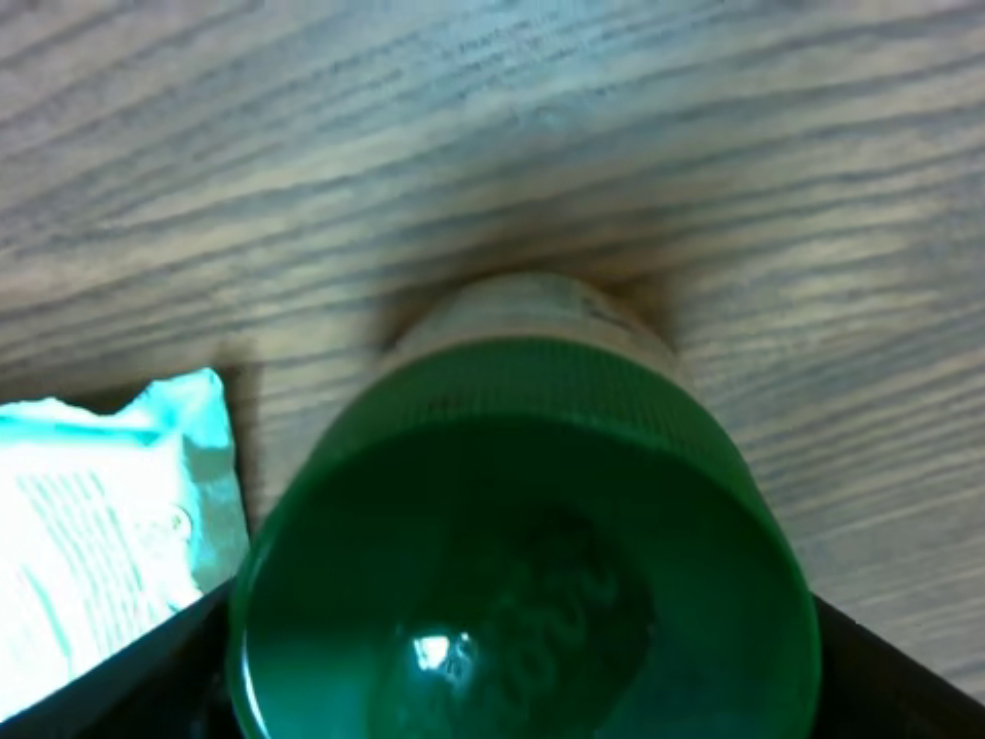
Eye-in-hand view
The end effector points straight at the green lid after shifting 0.0 centimeters to the right and 2.3 centimeters up.
